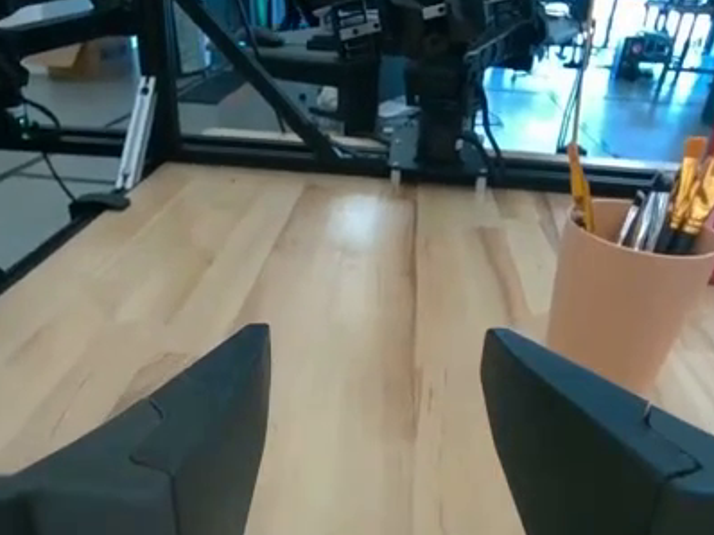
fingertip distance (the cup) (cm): 25
